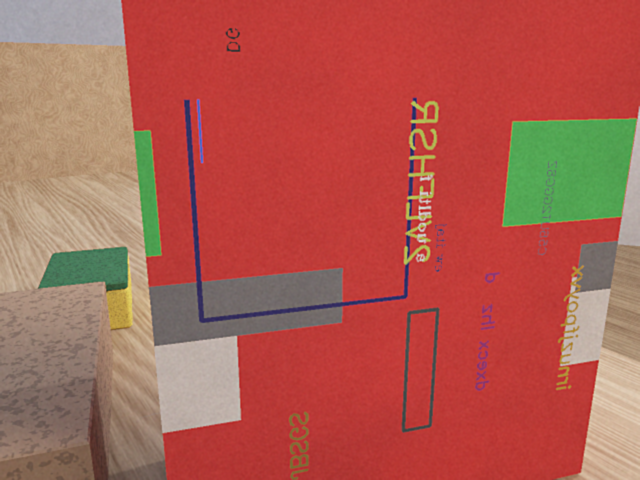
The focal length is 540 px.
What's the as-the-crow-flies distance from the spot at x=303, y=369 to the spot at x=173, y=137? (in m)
approx. 0.09 metres

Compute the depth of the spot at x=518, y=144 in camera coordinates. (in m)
approx. 0.18 metres

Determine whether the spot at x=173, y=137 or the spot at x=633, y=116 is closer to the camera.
the spot at x=173, y=137

